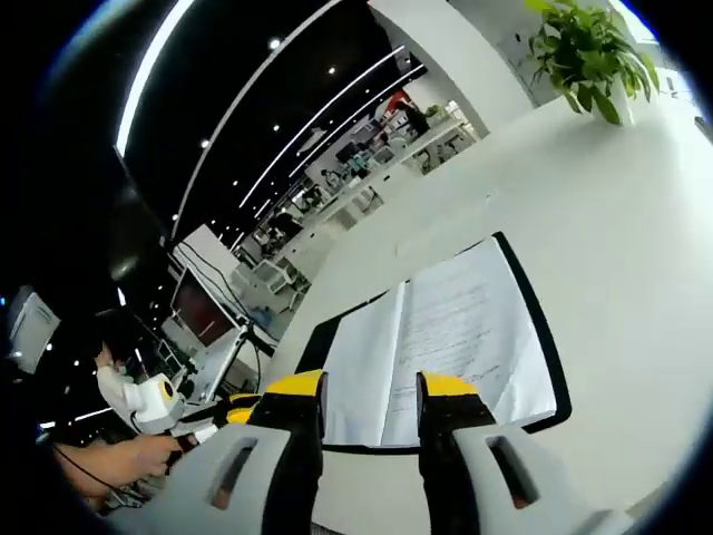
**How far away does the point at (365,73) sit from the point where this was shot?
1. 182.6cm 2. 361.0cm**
2. 361.0cm

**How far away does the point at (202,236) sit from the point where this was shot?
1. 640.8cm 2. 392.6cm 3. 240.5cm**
2. 392.6cm

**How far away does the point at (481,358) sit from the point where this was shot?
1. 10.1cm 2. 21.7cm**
2. 21.7cm

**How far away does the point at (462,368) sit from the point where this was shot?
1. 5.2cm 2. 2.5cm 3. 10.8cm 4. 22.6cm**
4. 22.6cm

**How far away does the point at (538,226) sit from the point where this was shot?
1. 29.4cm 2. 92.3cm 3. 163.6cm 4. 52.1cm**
1. 29.4cm

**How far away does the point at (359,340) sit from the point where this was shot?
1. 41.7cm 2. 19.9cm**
1. 41.7cm

